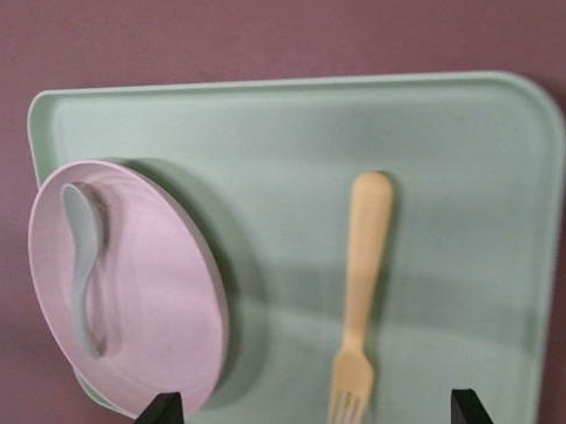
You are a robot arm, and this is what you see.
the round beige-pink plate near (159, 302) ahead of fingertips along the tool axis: 17.3 centimetres
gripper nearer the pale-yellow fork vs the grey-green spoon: the pale-yellow fork
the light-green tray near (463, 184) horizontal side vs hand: right
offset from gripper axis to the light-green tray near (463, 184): right: 6.7 centimetres and up: 7.6 centimetres
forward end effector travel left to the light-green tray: 6.4 centimetres
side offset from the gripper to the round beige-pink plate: left: 12.8 centimetres
